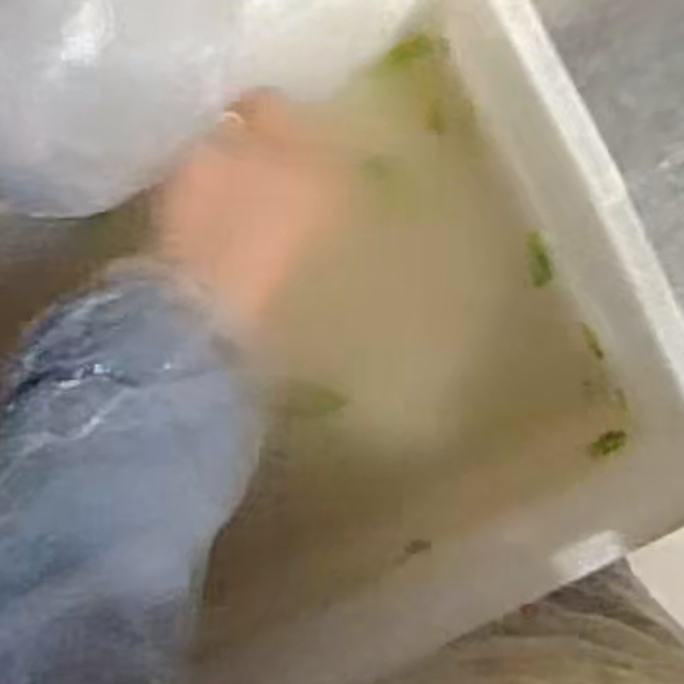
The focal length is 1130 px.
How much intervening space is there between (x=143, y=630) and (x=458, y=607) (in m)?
0.196

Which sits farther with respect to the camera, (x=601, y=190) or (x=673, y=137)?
(x=673, y=137)

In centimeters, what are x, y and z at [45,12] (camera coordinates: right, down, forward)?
(-8.6, -9.5, 33.8)

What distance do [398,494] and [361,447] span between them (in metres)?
0.030

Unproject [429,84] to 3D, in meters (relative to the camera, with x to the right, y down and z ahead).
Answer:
(0.042, -0.123, 0.558)

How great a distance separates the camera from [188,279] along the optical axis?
449 mm

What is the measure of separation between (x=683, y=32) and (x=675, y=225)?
3.60 inches

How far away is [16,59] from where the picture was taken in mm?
339

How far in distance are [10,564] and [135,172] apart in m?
0.152

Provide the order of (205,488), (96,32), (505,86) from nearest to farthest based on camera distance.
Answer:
1. (96,32)
2. (205,488)
3. (505,86)

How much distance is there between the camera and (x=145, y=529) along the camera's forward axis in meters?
0.357

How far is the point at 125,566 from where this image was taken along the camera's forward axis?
34.3cm

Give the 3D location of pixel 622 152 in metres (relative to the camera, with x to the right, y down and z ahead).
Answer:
(0.139, -0.092, 0.572)

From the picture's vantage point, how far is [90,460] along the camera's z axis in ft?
1.183

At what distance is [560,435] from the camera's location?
0.553 m

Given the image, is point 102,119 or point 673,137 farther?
point 673,137

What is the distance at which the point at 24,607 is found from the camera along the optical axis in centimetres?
31.1

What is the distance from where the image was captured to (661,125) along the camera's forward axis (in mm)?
568

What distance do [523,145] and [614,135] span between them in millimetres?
66

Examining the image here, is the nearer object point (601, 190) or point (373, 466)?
point (601, 190)

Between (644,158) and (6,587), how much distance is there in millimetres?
389

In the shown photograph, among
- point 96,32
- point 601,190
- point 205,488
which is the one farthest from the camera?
point 601,190

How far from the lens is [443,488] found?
1.840 feet
